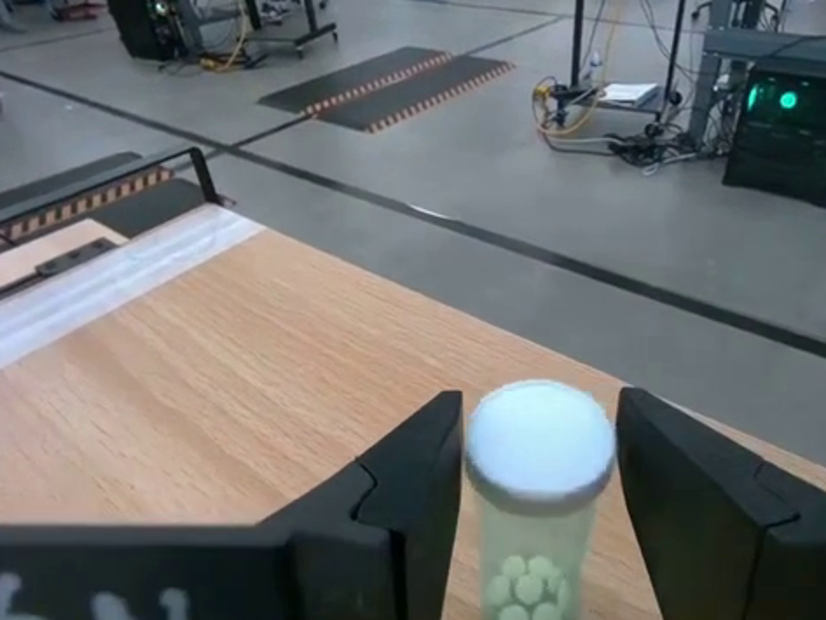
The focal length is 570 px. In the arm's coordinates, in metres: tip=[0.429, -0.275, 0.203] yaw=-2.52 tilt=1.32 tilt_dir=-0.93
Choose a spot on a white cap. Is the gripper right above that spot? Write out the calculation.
White cap: pixel (540, 437)
Going straight down, the gripper lands at: (543, 412)
Gap right in the image ~ -0.002 m
Gap up in the image ~ -0.011 m
Image right, in the arm's axes = (cos(yaw), sin(yaw)) = (cos(-2.52), sin(-2.52)) = (-0.813, -0.582)
Image up, in the arm's axes = (-sin(yaw), cos(yaw)) = (0.582, -0.813)
Move = gap right * image right + gap up * image up = -0.002 * (-0.813, -0.582) + (-0.011) * (0.582, -0.813) = (-0.005, 0.010) m
New position = tip + move = (0.429, -0.275) + (-0.005, 0.010) = (0.424, -0.265) m
Distance to move = sqrt((-0.005)**2 + 0.010**2) = 0.011 m
Lined up (within 0.02 m)? 0.011 < 0.02, so yes
